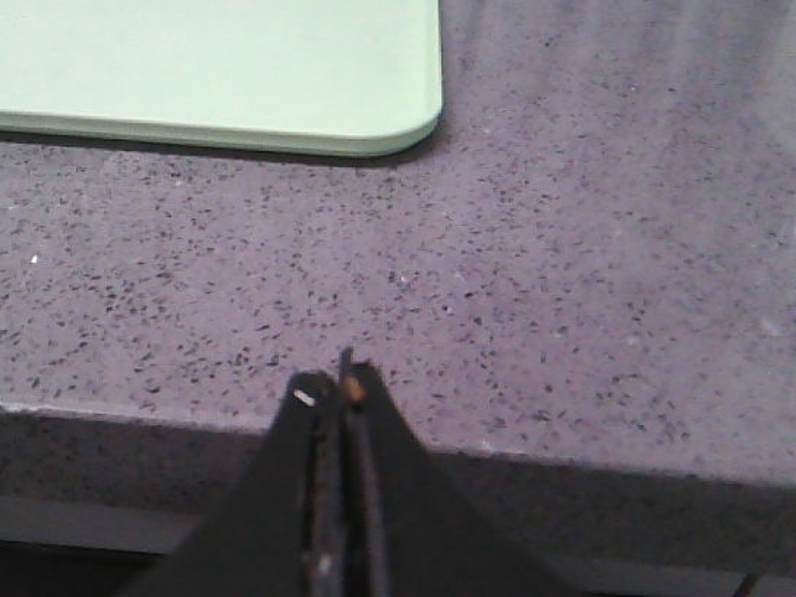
### Is the gripper more to the left than the tray near <151, 40> is?
no

### How far should I advance the hand so its fingertips are level with the tray near <151, 40>?
27.9 centimeters

